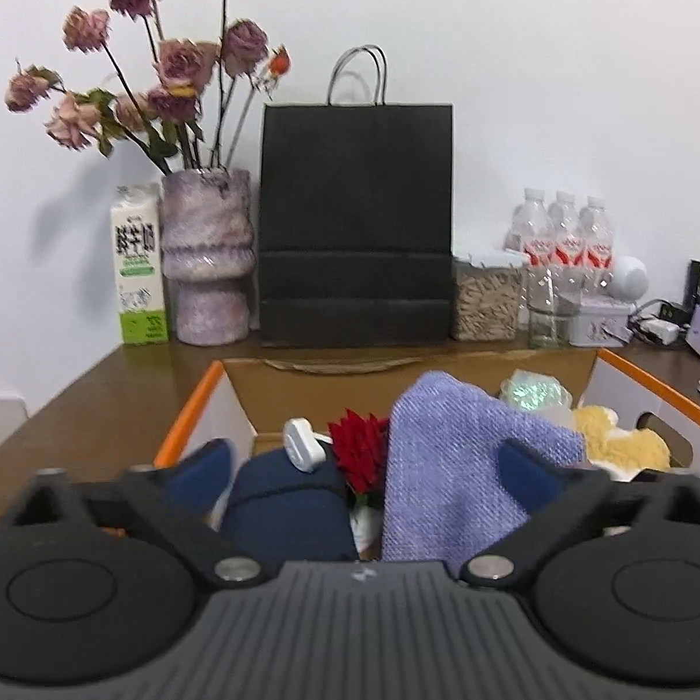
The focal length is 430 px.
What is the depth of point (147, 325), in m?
0.57
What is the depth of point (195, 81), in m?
0.40
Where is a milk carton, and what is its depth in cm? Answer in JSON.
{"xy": [135, 218], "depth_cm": 52.5}
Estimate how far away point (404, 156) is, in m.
0.51
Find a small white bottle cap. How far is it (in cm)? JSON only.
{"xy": [306, 454], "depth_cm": 21.3}
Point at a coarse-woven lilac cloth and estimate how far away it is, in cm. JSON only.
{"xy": [448, 506], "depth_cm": 18.3}
